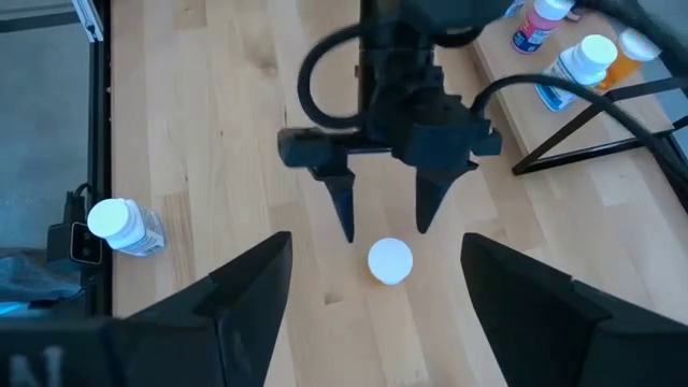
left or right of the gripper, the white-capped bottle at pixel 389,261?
right

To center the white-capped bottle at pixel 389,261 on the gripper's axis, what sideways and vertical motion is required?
0.037 metres to the right, 0.137 metres down

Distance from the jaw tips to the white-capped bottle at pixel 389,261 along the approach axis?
around 0.215 metres

